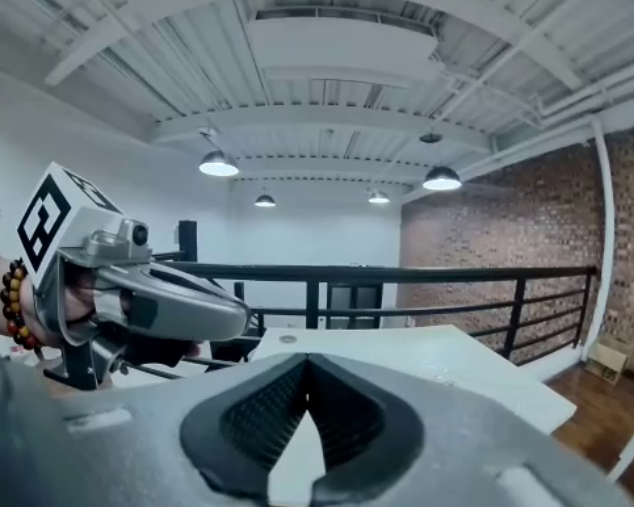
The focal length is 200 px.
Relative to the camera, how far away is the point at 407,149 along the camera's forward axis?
3668mm

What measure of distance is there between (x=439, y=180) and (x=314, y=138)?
2343 mm

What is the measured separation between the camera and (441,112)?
227.5 cm

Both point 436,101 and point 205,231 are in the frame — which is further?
point 205,231

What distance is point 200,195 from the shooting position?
429.5 cm

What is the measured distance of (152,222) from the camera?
2.981 m

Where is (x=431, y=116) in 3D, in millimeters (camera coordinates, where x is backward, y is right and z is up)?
(-2427, 1740, 2059)

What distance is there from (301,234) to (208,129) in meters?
4.353

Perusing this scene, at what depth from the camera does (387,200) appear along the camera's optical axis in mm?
4939

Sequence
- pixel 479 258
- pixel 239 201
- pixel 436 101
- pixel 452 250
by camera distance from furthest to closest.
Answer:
pixel 239 201 > pixel 452 250 > pixel 479 258 > pixel 436 101

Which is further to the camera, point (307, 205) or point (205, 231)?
point (307, 205)

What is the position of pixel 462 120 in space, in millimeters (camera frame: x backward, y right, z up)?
(-2363, 2284, 2057)

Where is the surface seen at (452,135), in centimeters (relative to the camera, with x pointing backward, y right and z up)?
(-252.9, 213.8, 183.4)

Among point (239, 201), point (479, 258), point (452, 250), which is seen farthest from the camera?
point (239, 201)

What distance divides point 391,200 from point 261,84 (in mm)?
5407

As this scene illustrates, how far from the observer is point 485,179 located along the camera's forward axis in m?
2.907

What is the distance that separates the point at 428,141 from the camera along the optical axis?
2.216 meters

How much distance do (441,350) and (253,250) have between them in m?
6.070

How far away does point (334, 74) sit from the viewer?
1.498m

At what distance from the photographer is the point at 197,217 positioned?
14.128ft

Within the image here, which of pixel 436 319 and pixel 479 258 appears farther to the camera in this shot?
pixel 436 319

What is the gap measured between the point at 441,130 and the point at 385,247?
4.375 m

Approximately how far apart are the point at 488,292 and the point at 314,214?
4.911 m
